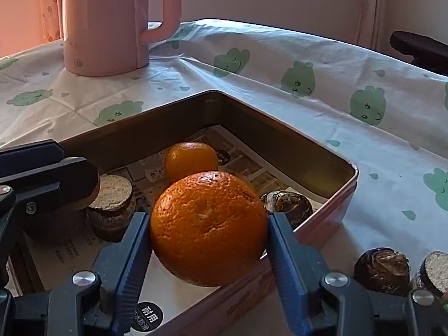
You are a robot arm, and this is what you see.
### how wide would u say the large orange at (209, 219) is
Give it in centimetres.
About 4.3 cm

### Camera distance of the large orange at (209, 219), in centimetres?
About 10.2 cm

